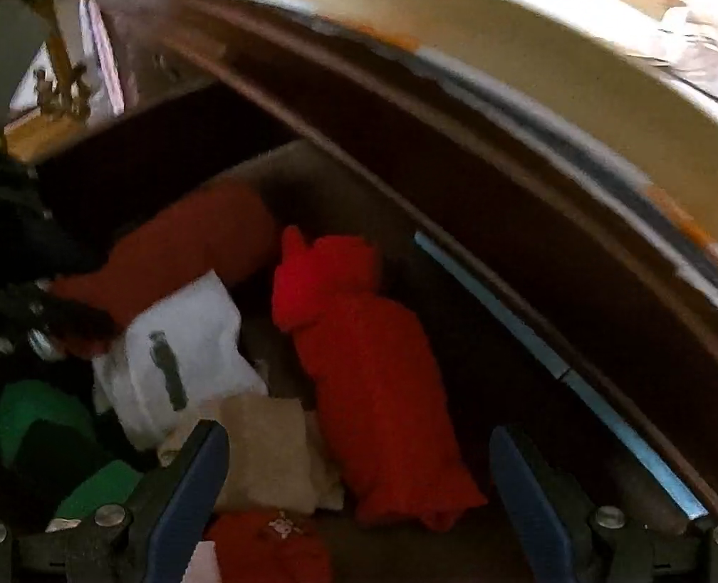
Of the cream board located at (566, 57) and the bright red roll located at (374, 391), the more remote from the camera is the bright red roll.
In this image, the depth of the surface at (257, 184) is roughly 301 mm.
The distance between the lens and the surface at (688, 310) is 75 mm.
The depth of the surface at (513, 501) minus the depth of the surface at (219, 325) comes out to -111 mm.
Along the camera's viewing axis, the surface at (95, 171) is 224 mm out.
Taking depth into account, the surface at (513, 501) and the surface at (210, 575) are 109 mm apart.
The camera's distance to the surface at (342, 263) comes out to 204 mm.
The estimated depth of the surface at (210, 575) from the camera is 124 mm.
